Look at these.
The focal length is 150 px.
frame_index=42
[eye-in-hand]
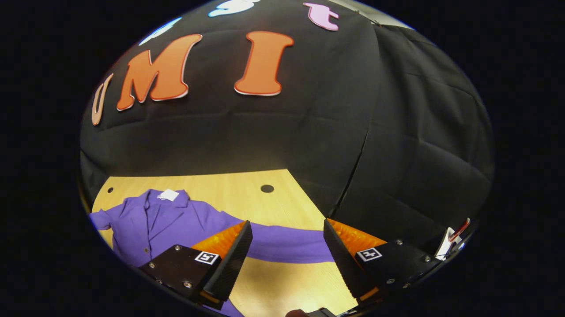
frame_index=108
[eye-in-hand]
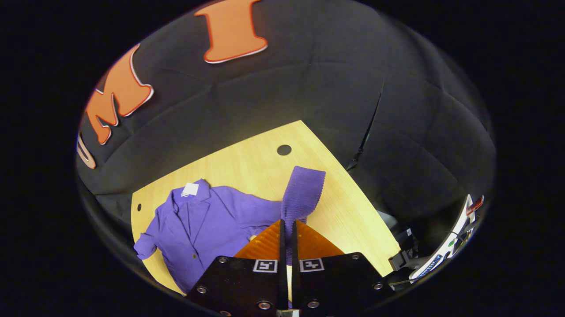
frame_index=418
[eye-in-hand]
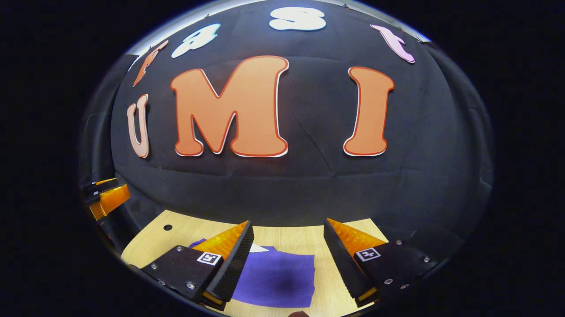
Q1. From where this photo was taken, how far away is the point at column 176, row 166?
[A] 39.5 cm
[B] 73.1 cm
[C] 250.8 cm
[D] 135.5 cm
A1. A

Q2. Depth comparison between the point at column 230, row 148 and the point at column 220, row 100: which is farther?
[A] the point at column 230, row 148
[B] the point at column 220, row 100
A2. A

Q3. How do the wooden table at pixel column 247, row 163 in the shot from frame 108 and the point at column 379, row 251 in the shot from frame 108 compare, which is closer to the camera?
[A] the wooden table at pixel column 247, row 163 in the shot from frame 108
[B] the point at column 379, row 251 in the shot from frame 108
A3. B

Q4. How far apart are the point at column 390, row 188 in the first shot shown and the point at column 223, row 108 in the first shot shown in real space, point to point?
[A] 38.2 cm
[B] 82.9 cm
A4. B

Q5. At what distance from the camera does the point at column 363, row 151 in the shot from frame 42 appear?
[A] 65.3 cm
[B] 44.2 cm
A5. A

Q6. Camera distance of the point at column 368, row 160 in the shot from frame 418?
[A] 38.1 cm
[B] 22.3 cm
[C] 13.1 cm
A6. A

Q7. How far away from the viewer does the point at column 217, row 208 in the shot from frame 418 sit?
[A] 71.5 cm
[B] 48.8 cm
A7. B

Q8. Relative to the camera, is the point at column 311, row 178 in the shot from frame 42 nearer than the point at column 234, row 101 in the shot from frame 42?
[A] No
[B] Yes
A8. A

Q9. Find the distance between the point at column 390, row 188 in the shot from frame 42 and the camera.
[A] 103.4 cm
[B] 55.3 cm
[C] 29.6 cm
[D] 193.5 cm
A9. B

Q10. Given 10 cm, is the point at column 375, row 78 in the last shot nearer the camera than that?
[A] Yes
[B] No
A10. B

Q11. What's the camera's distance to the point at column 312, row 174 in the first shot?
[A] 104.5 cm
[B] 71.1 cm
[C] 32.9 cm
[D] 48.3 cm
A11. B

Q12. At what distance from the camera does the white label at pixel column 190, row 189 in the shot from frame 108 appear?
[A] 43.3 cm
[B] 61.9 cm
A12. A

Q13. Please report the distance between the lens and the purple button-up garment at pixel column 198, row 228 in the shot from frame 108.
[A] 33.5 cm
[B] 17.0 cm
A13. A

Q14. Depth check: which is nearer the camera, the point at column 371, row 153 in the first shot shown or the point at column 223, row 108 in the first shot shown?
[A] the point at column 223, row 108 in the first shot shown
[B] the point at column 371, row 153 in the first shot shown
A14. A

